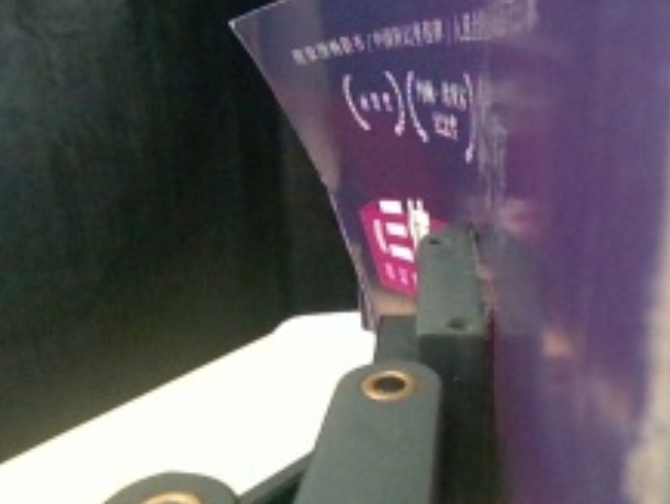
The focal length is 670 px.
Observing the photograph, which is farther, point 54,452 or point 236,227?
point 236,227

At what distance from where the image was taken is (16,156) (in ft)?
4.012

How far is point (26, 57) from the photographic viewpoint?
1.200 m

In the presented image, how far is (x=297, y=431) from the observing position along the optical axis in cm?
55.3

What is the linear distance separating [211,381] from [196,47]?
0.927 meters

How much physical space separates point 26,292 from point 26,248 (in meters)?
0.077

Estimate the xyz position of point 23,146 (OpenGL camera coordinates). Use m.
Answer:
(-0.515, 0.178, -1.224)

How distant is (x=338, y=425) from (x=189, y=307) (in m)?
1.470

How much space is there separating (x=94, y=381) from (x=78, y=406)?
0.052 m

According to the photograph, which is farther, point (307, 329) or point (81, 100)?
point (81, 100)

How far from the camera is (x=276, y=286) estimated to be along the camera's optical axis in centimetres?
166.9

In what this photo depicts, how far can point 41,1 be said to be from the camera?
47.21 inches

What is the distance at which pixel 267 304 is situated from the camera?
166.3 cm

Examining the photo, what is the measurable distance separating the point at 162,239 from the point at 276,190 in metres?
0.302

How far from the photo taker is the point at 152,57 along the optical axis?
1337mm

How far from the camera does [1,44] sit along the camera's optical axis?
1179 mm

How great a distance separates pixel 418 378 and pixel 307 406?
520mm

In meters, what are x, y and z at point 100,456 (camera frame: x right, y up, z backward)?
(-0.178, -0.158, -0.559)

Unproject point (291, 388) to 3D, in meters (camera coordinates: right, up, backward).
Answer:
(-0.036, -0.122, -0.619)

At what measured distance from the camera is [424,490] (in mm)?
62

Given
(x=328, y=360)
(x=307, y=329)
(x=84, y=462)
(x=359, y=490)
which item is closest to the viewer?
(x=359, y=490)

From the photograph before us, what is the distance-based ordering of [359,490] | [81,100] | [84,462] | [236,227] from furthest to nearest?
[236,227] → [81,100] → [84,462] → [359,490]

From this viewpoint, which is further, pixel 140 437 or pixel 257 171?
pixel 257 171
